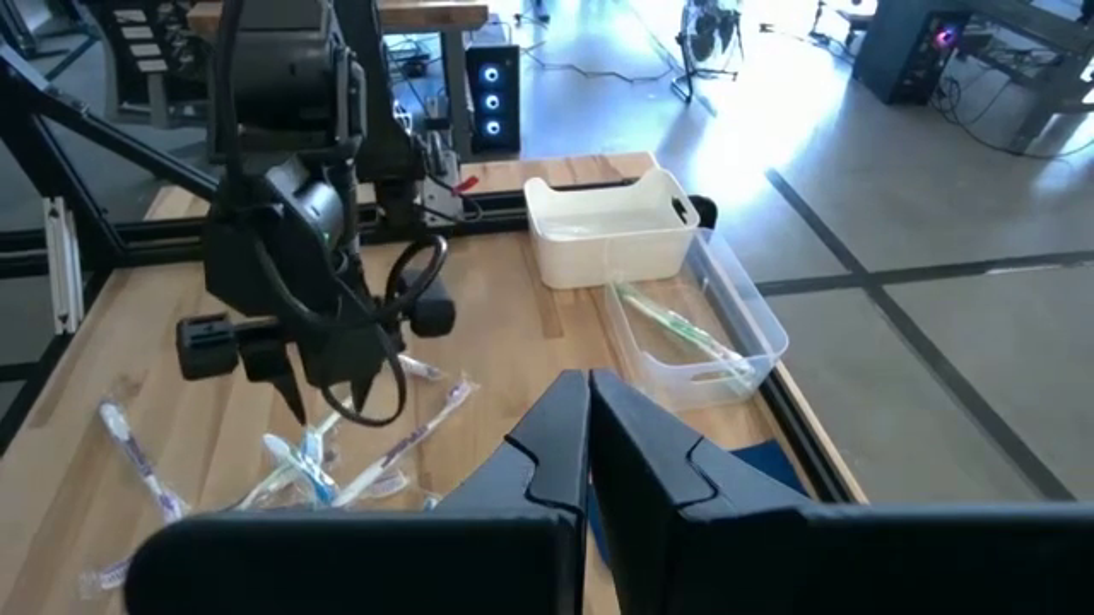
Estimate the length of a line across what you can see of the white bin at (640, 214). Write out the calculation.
Real size ≈ 20.1 cm
Edges: (533, 234), (697, 222)
Apparent size = sqrt((697 - 533)^2 + (234 - 222)^2) = 164 px
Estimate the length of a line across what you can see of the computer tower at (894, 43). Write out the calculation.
Real size ≈ 43.7 cm
Edges: (868, 32), (944, 64)
Apparent size = sqrt((944 - 868)^2 + (64 - 32)^2) = 82 px
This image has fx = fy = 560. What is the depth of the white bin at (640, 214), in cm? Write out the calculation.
Distance from the camera = focal length * real size / apparent size = 560 * 20.1 / 164 = 68.6 cm
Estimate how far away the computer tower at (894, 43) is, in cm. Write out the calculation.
Distance from the camera = focal length * real size / apparent size = 560 * 43.7 / 82 = 298.4 cm
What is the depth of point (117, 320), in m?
0.626
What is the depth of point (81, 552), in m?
0.439
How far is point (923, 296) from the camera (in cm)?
192.3
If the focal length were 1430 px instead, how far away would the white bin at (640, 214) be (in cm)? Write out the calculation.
Distance from the camera = focal length * real size / apparent size = 1430 * 20.1 / 164 = 175.3 cm
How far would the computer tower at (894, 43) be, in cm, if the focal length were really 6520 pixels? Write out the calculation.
Distance from the camera = focal length * real size / apparent size = 6520 * 43.7 / 82 = 3474.7 cm
